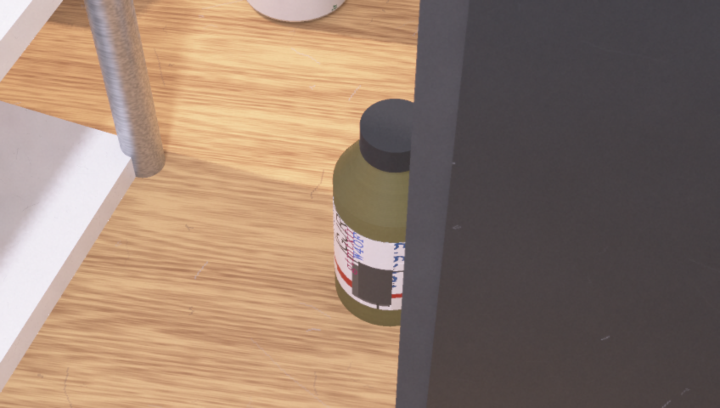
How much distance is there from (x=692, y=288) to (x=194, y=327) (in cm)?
33.0

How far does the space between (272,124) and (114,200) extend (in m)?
0.098

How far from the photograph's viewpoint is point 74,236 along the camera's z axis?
22.44 inches

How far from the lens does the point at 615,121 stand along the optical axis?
229 millimetres

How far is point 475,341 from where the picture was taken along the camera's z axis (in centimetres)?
30.1

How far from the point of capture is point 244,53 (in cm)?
66.9

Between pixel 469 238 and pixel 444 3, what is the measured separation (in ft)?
0.234

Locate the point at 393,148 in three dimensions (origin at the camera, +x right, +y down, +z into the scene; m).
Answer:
(0.014, -0.023, 0.474)

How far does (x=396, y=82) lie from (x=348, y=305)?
15.5 centimetres

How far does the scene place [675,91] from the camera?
22.0cm

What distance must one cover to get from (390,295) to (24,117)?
0.227 meters

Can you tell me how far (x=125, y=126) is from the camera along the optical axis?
0.581 m

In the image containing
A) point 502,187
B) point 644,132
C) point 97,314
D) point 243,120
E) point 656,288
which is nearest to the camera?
point 644,132

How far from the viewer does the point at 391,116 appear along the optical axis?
48.4 cm

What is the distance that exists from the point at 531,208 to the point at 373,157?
0.229 m

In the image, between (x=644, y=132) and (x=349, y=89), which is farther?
(x=349, y=89)

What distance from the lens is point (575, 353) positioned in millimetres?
299

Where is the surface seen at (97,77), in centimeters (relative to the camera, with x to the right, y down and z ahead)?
(-14.9, -7.2, 65.7)

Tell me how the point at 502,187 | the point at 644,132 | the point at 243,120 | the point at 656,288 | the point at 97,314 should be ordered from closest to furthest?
1. the point at 644,132
2. the point at 502,187
3. the point at 656,288
4. the point at 97,314
5. the point at 243,120

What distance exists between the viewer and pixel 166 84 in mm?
654

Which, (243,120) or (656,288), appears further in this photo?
(243,120)

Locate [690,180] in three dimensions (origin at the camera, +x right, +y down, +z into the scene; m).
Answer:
(0.068, -0.005, 0.239)
